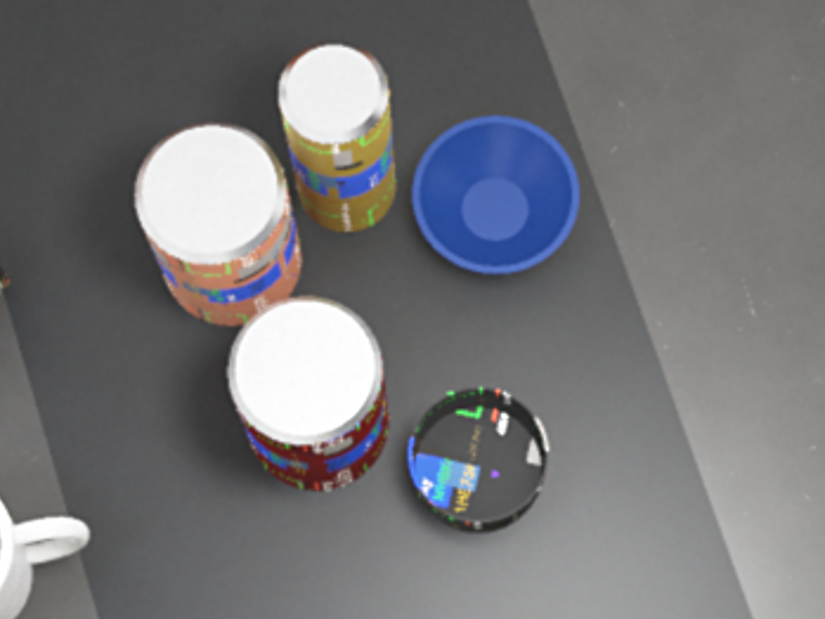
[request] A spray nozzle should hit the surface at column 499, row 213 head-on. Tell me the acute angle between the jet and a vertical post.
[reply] 0 deg
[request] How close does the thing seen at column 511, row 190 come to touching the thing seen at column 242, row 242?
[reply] 2.5 in
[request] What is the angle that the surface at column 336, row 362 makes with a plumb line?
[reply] 90 deg
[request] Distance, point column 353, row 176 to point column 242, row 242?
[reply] 2.9 in
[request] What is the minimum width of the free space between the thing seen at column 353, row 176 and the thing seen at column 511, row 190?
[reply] 0.4 in
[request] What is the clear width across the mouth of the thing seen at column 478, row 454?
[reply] 2.7 in
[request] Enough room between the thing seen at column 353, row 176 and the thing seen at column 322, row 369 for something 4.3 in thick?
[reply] no
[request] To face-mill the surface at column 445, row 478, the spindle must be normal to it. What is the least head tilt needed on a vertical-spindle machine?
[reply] 0 deg
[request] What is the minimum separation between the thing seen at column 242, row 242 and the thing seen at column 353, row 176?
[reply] 0.4 in
